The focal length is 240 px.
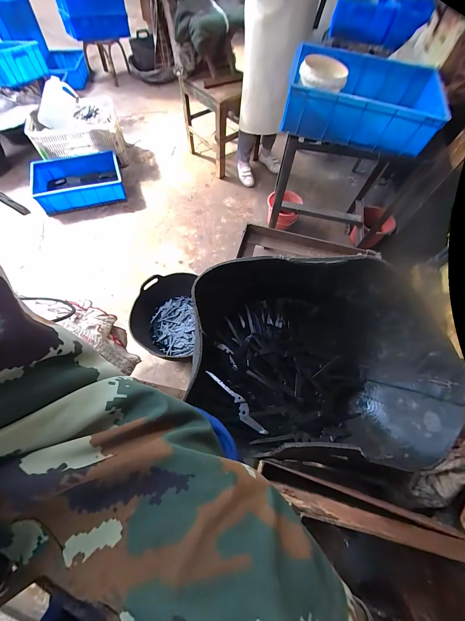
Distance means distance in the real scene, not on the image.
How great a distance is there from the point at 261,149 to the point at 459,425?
195.7 centimetres

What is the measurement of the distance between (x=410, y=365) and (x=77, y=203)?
205.7 cm

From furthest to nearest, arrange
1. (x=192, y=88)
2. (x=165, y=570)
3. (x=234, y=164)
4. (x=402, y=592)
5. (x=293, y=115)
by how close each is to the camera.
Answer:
(x=234, y=164) → (x=192, y=88) → (x=293, y=115) → (x=402, y=592) → (x=165, y=570)

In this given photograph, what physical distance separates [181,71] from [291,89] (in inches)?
51.94

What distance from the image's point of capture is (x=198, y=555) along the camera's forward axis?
13.7 cm

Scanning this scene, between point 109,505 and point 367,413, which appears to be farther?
point 367,413

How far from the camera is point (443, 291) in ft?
1.699

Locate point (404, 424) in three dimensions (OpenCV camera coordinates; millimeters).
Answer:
(297, 196, 428)

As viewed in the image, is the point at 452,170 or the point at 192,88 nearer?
the point at 452,170

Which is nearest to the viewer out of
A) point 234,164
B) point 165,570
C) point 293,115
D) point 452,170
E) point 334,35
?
point 165,570

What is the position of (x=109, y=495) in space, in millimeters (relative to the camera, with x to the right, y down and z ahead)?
(-75, 111, 146)

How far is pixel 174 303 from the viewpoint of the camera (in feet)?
4.036

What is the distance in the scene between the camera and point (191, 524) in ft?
0.462

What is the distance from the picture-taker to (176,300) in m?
1.239

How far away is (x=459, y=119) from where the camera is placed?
1.022m

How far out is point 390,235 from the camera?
144.1cm

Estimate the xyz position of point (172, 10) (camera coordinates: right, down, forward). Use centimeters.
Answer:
(-33.5, -166.5, 132.8)

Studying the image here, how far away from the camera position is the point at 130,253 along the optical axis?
157.0cm

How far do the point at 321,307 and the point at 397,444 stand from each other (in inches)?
10.93

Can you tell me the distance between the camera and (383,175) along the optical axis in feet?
4.832

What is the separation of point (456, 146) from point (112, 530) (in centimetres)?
160.7

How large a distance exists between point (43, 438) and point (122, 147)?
246.6 cm

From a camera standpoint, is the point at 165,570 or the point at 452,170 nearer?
the point at 165,570
